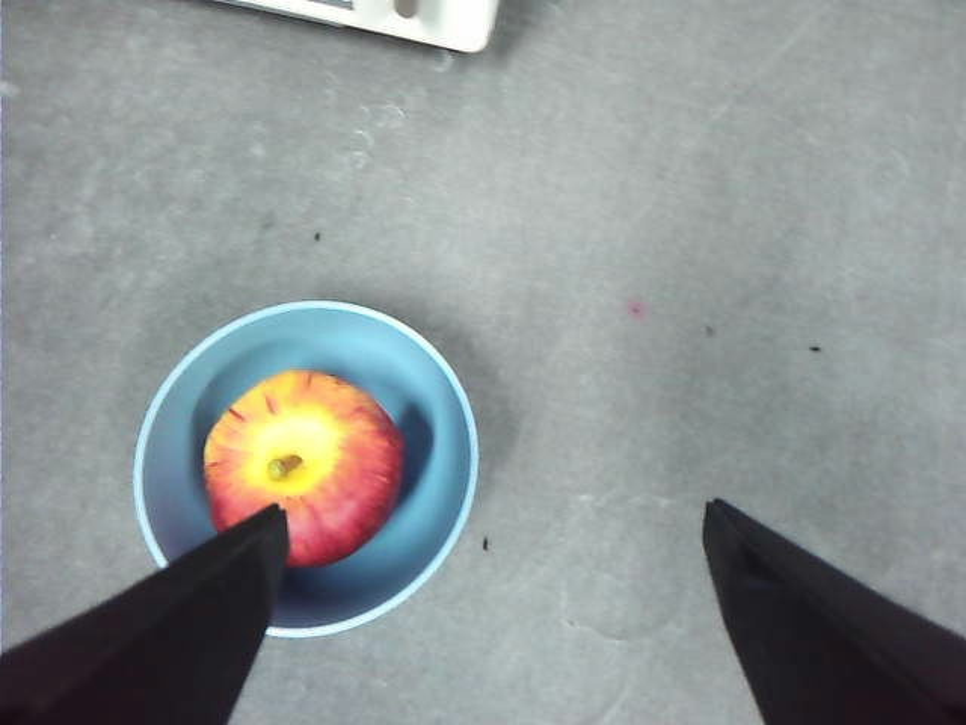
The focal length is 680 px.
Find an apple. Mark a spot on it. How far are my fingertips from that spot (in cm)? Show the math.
Where the fingertips would meet: at (500, 523), depth ≈ 12.3 cm
Apple: at (307, 444), depth ≈ 23.9 cm
Forward = object depth − fingertip depth = 23.9 − 12.3 = 11.6 cm
Right of the fingertips ≈ -6.7 cm
Down from the fingertips ≈ 0.0 cm
Total distance = √(forward² + right² + down²) = √(11.6² + (-6.7)² + 0.0²) = 13.4 cm
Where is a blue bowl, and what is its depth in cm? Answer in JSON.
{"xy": [353, 343], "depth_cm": 28.6}
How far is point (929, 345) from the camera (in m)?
0.345
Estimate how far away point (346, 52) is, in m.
0.361
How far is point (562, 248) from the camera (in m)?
0.341
